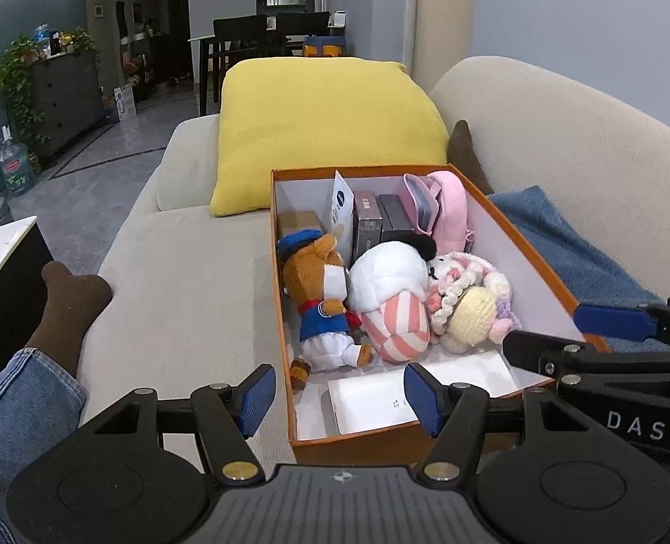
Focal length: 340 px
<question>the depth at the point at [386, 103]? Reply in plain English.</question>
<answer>Estimated at 55.9 cm.</answer>
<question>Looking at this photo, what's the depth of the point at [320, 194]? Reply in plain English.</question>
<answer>38.9 cm or so.</answer>
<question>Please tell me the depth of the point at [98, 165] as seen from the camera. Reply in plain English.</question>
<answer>The depth is 191.3 cm.</answer>
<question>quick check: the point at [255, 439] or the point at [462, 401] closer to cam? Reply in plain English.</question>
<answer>The point at [462, 401] is nearer.</answer>
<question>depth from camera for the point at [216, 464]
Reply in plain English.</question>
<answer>It's about 6.1 cm away.</answer>
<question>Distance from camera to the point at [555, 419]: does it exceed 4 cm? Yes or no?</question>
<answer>yes</answer>
